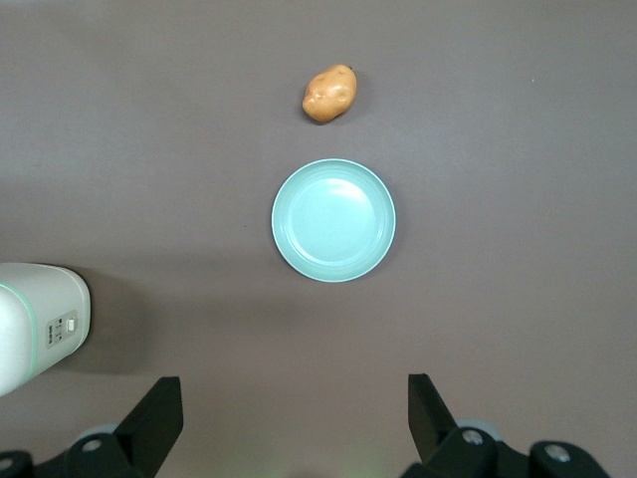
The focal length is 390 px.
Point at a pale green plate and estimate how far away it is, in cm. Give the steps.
Pixel: (333, 219)
Opposite edges: (271, 220), (395, 220)
Apparent size = 395 − 271 = 124 px
Real size ≈ 19.9 cm
Depth = focal length × real size ÷ apparent size = 390 × 19.9 ÷ 124 = 62.6 cm
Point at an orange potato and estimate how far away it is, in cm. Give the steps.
Pixel: (329, 93)
Opposite edges: (304, 109), (355, 79)
Apparent size = √((355 − 304)² + (109 − 79)²) = 59 px
Real size ≈ 8.8 cm
Depth = focal length × real size ÷ apparent size = 390 × 8.8 ÷ 59 = 58.2 cm
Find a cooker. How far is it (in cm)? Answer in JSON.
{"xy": [35, 330], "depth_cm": 52.7}
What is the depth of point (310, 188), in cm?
62.3
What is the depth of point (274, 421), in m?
0.679
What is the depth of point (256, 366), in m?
0.669
